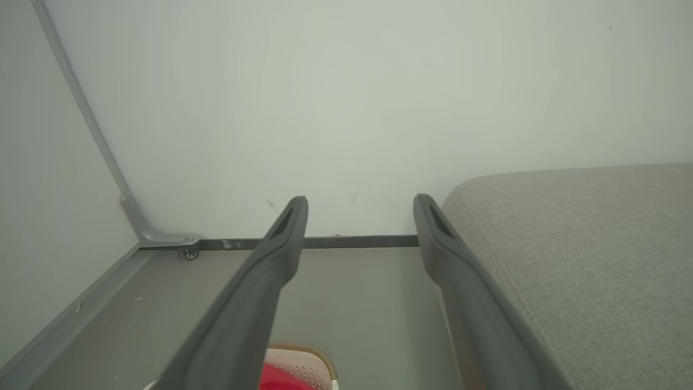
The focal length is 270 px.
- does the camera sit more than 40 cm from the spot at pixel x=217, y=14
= Yes
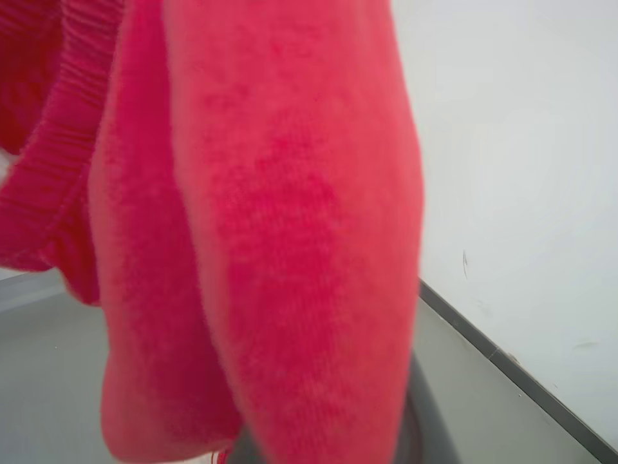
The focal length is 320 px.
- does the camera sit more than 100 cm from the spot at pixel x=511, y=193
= No
